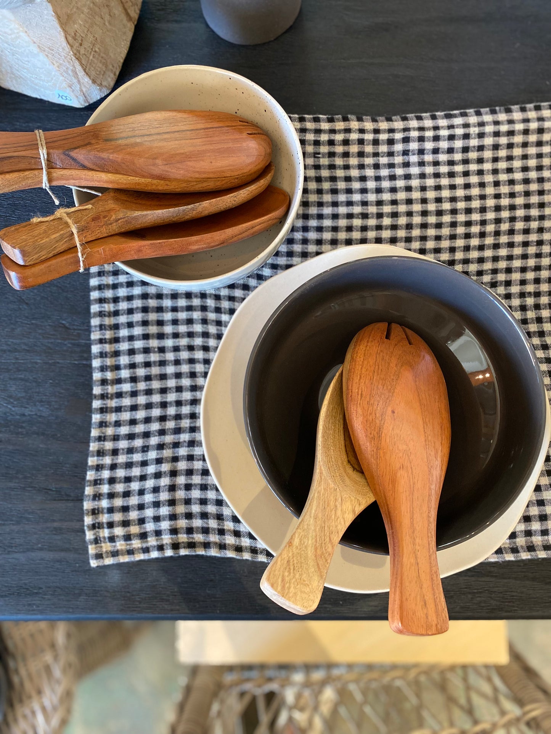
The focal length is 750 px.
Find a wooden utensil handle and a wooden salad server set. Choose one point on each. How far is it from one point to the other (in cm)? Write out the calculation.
Wooden utensil handle: pixel (310, 548), depth ≈ 57.2 cm
Wooden salad server set: pixel (391, 472), depth ≈ 60.3 cm
Offset across the image ≈ 8.5 cm
Depth offset = 60.3 − 57.2 = 3.1 cm
Total distance = √(offset across the image² + depth offset²) = √(8.5² + 3.1²) = 9.0 cm
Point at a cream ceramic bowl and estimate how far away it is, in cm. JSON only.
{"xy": [222, 100], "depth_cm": 70.2}
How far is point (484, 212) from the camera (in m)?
0.752
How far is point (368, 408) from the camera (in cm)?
61.9
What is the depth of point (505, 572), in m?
0.729
